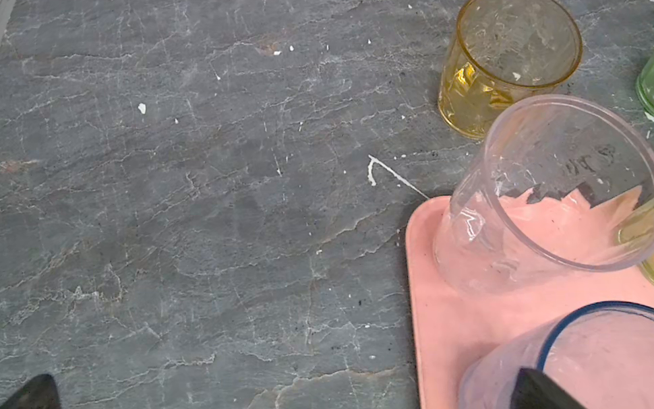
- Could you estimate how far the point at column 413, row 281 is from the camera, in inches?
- ~13 inches.
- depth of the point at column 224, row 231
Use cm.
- ~35 centimetres.
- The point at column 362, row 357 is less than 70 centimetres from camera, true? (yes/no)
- Yes.
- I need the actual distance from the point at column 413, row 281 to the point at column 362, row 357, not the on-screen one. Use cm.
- ~6 centimetres.
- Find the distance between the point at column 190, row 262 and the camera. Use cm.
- ~34 centimetres.
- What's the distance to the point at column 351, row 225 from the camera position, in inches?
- ~14 inches.
